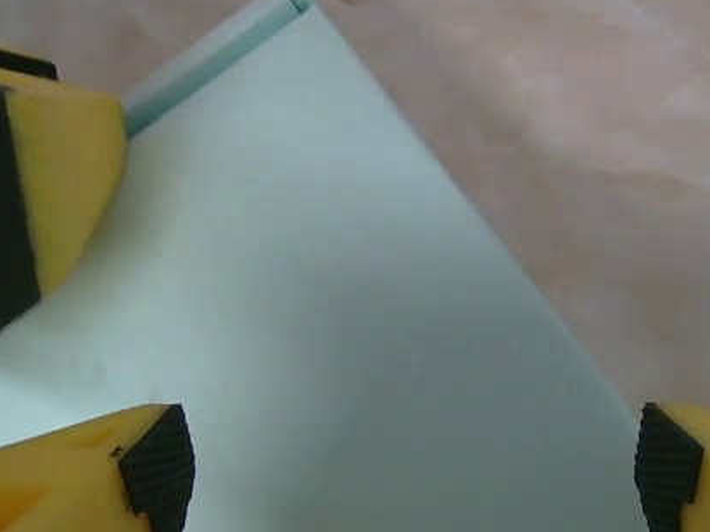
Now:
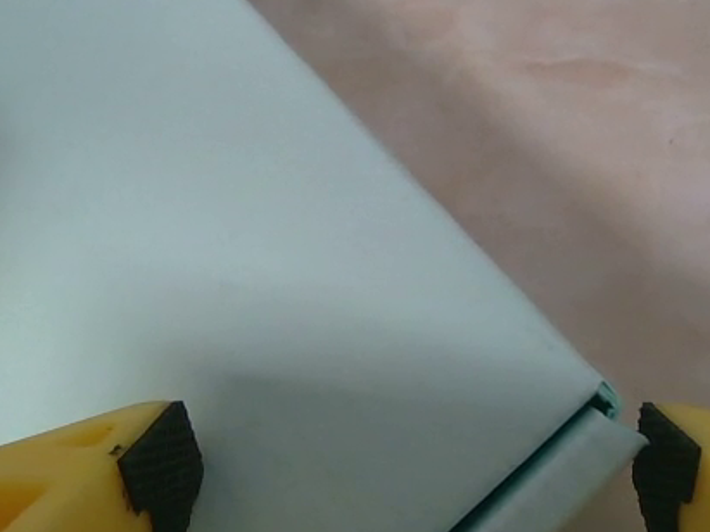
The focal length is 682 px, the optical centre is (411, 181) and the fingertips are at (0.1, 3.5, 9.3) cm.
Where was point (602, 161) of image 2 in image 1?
[663, 269]
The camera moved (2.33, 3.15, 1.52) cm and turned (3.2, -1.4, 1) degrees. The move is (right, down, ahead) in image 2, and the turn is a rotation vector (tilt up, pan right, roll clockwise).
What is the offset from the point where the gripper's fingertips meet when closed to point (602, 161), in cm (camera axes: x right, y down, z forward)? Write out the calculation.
In image 1: (663, 269)
Lens distortion: small
Without the rotation = (663, 269) rotated by (-3.2, 1.4, -1) degrees = (686, 304)
Shift in y = 304 - 161 = 143 px
Pixels from centre = 304 - 181 = 123 px
Depth = (focal length * move down - pixels from centre * move ahead) / shift = (682 * 3.15 - 123 * 1.52) / 143 = (2148.3 - 186.96) / 143 = 1961.34 / 143 = 13.7 cm
Right of the camera = (x - centre x) * depth / focal length = (602 - 411) * 13.7 / 682 = 3.8 cm
Down from the camera = (y - centre y) * depth / focal length = (161 - 181) * 13.7 / 682 = -0.4 cm
Offset = (right, down, depth) - fingertips = (3.8, -0.4, 13.7) - (0.1, 3.5, 9.3) = (3.7, -3.9, 4.4) cm
Between the fingers? no
